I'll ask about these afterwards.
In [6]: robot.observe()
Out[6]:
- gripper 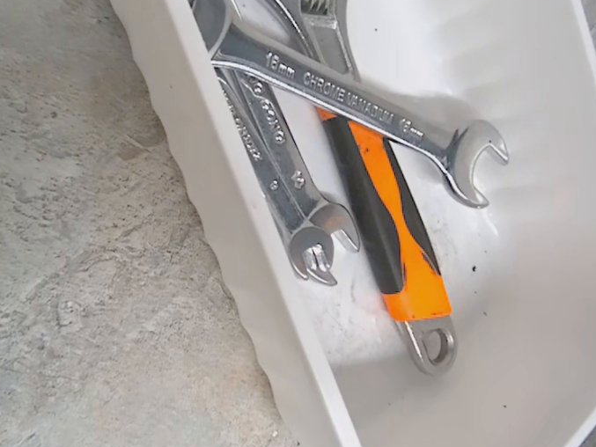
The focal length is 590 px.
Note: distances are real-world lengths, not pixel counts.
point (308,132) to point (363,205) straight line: 3 centimeters.
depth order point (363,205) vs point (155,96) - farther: Point (363,205).
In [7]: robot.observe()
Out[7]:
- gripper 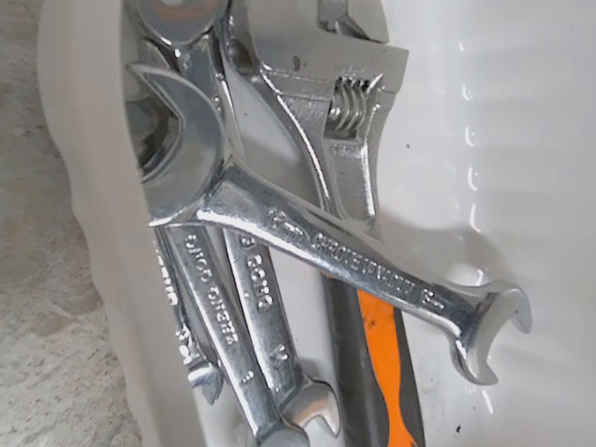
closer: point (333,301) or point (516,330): Point (333,301).
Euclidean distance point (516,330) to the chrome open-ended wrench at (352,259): 8 centimeters.
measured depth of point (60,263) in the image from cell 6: 18 centimeters.
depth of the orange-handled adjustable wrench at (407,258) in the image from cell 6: 24 centimeters.
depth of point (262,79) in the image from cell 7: 14 centimeters.
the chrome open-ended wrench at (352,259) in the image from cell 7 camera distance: 17 centimeters.
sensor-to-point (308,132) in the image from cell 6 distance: 22 centimeters.
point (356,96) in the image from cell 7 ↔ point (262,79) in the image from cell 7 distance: 3 centimeters.
